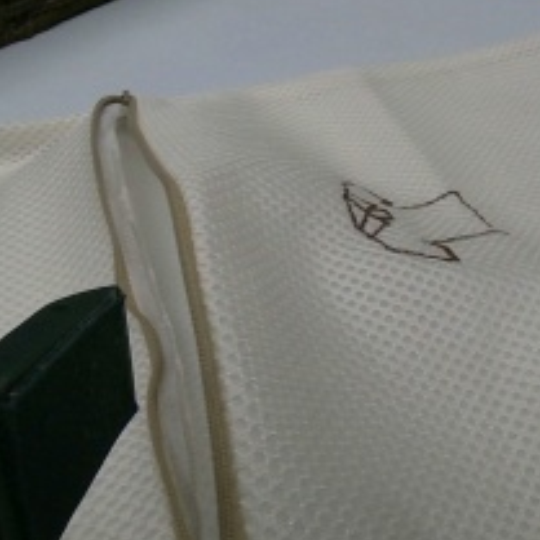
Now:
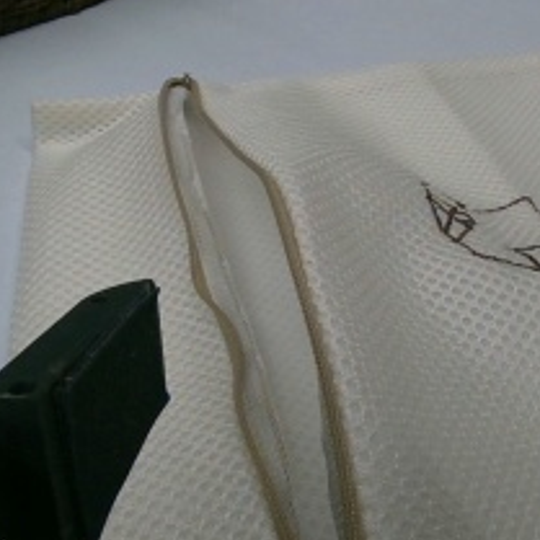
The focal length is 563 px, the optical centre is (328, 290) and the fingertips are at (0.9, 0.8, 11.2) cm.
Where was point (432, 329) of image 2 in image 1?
[340, 323]
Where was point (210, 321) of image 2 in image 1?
[133, 328]
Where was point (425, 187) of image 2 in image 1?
[345, 186]
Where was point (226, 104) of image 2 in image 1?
[158, 118]
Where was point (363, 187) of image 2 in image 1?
[273, 190]
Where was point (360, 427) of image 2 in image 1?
[242, 419]
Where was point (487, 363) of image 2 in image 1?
[395, 353]
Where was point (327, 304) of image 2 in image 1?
[217, 303]
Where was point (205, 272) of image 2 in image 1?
[131, 281]
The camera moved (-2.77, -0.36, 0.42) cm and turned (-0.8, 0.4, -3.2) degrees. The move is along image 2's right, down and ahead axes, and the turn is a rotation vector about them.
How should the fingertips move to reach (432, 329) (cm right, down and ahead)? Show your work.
In image 1: (340, 323)
Lens distortion: small
With the camera's turn undone = (340, 323) rotated by (0.8, -0.4, 3.2) degrees = (334, 316)
Disparity in x = 334 − 432 = -98 px
Pixels from centre = 334 − 328 = 6 px
Depth = (focal length × move right − pixels from centre × move ahead) / disparity = (563 × (-2.77) − 6 × 0.42) / (-98) = (-1559.51 − 2.52) / (-98) = -1562.03 / (-98) = 15.9 cm
Right of the camera = (x − centre x) × depth / focal length = (432 − 328) × 15.9 / 563 = 2.9 cm
Down from the camera = (y − centre y) × depth / focal length = (329 − 290) × 15.9 / 563 = 1.1 cm
Offset = (right, down, depth) − fingertips = (2.9, 1.1, 15.9) − (0.9, 0.8, 11.2) = (2.0, 0.3, 4.7) cm
Between the fingers? no
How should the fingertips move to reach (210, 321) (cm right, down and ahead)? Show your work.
In image 1: (133, 328)
Lens distortion: small
With the camera's turn undone = (133, 328) rotated by (0.8, -0.4, 3.2) degrees = (127, 309)
Disparity in x = 127 − 210 = -83 px
Pixels from centre = 127 − 328 = -201 px
Depth = (focal length × move right − pixels from centre × move ahead) / disparity = (563 × (-2.77) − (-201) × 0.42) / (-83) = (-1559.51 − (-84.42)) / (-83) = -1475.09 / (-83) = 17.8 cm
Right of the camera = (x − centre x) × depth / focal length = (210 − 328) × 17.8 / 563 = -3.7 cm
Down from the camera = (y − centre y) × depth / focal length = (321 − 290) × 17.8 / 563 = 1.0 cm
Offset = (right, down, depth) − fingertips = (-3.7, 1.0, 17.8) − (0.9, 0.8, 11.2) = (-4.6, 0.2, 6.6) cm
Between the fingers? no
